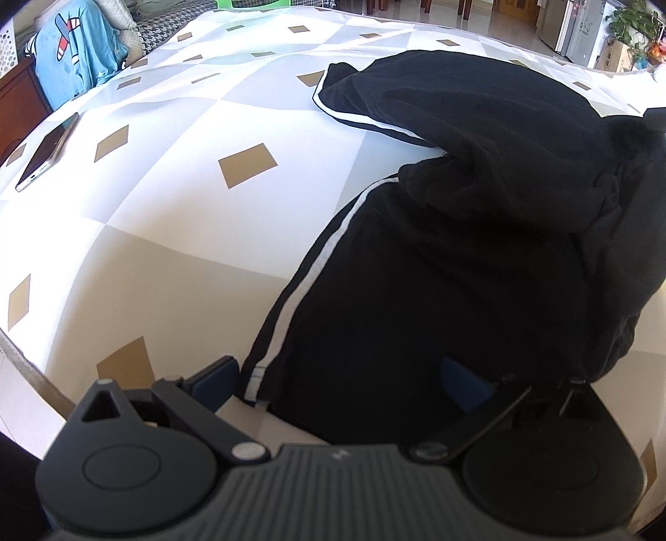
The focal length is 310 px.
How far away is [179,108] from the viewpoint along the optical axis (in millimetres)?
270

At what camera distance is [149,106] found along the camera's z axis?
0.909 ft

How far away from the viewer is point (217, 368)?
0.116 metres

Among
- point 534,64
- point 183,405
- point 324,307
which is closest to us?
point 183,405

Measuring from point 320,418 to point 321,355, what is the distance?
0.033 m

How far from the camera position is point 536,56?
0.526m

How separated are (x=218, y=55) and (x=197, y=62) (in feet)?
0.271

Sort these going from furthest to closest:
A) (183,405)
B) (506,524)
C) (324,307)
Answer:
(324,307) → (183,405) → (506,524)

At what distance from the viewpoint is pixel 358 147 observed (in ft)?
0.784

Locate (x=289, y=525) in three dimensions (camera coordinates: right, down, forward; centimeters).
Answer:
(-0.8, 3.9, 3.9)

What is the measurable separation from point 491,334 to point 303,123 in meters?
0.243

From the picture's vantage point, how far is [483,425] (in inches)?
2.63

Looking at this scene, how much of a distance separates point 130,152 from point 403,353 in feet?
0.975

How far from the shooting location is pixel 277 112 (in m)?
0.274

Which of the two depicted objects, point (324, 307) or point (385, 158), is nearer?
point (324, 307)

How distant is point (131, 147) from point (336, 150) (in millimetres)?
204

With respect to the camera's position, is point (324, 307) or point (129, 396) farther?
point (324, 307)

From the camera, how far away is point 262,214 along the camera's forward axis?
205mm

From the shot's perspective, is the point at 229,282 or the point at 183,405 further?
the point at 229,282

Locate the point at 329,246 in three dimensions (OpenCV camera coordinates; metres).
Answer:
(-0.007, -0.024, 0.186)

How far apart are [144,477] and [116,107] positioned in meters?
0.455

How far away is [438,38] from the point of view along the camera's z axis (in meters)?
0.506

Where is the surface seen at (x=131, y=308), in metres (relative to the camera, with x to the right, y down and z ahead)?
(-0.133, 0.014, 0.166)
